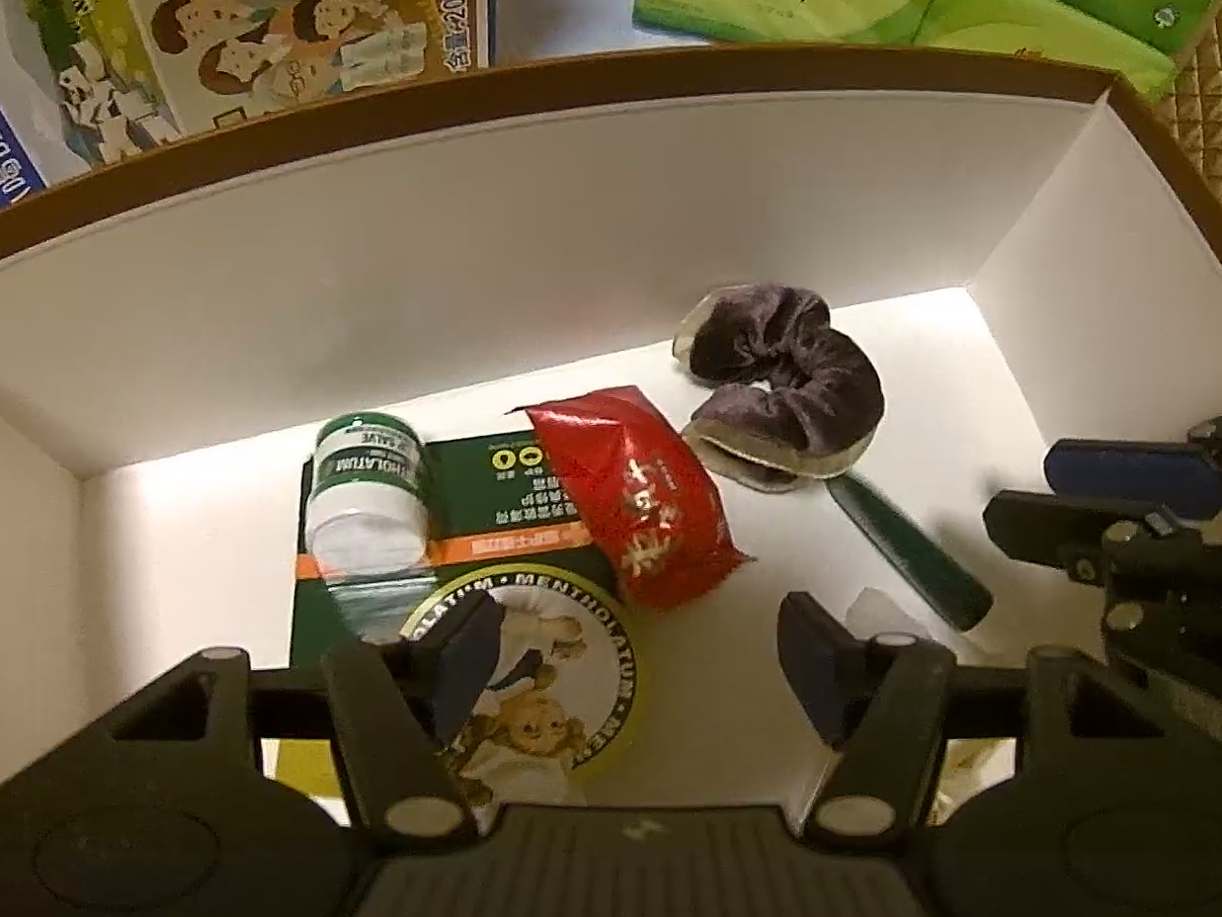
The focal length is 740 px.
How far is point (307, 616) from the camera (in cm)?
17.7
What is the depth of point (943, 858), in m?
0.051
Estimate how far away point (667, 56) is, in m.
0.137
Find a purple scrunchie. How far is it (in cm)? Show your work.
Pixel: (791, 378)
Opposite edges: (709, 395), (878, 372)
Span in pixels = √((878 − 709)² + (395 − 372)²) = 171 px
Physical span ≈ 4.9 cm
Depth = focal length × physical span ÷ span in pixels = 740 × 4.9 ÷ 171 = 21.2 cm
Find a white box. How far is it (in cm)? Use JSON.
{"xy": [559, 196], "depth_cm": 16.3}
